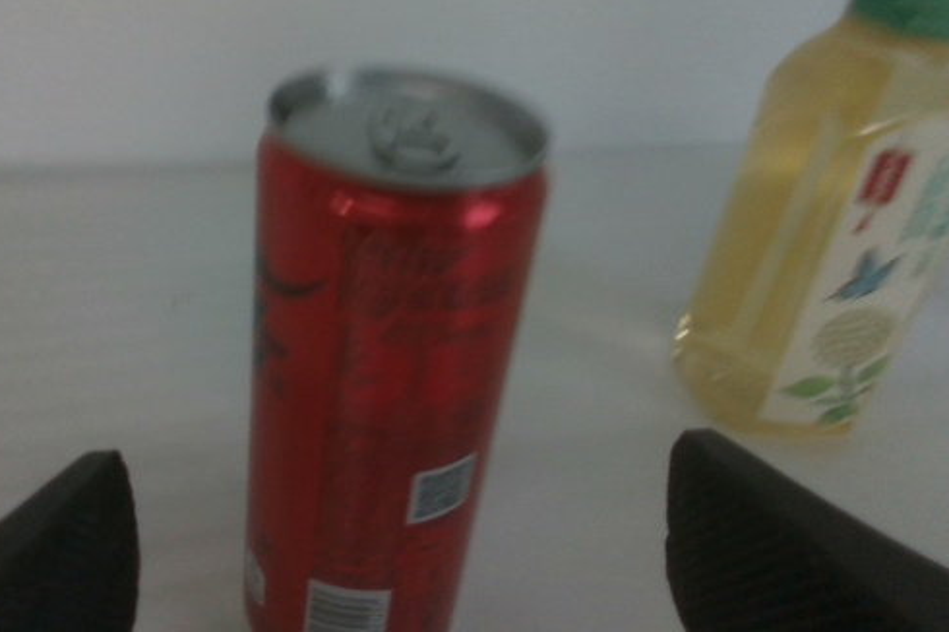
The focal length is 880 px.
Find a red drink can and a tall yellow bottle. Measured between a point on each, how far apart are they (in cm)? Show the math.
Red drink can: at (396, 344), depth ≈ 16.7 cm
Tall yellow bottle: at (831, 225), depth ≈ 27.7 cm
Gap in the image plane ≈ 14.3 cm
Depth gap = 27.7 − 16.7 = 11.0 cm
Total distance = √(gap in the image plane² + depth gap²) = √(14.3² + 11.0²) = 18.0 cm
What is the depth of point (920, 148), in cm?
26.1
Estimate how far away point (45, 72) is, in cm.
42.8
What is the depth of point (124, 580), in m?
0.115
